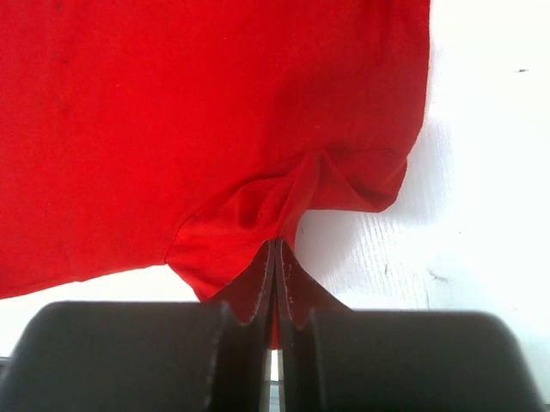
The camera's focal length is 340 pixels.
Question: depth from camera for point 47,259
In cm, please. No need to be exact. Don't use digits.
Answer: thirty-three centimetres

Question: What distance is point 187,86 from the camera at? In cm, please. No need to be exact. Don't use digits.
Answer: twenty-two centimetres

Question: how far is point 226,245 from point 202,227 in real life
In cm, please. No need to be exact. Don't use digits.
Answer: two centimetres

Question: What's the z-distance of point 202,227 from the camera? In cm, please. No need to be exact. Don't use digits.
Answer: twenty-four centimetres

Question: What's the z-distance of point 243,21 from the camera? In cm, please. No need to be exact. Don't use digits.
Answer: nineteen centimetres

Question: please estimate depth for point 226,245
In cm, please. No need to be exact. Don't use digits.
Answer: twenty-four centimetres

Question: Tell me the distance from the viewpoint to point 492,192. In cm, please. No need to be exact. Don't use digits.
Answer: seventeen centimetres

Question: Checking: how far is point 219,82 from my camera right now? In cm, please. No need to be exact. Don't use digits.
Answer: twenty-one centimetres

